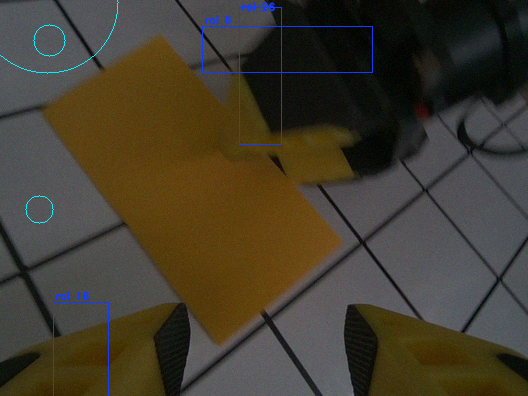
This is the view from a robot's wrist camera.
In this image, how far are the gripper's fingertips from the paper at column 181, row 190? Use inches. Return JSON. {"value_in": 5.4}
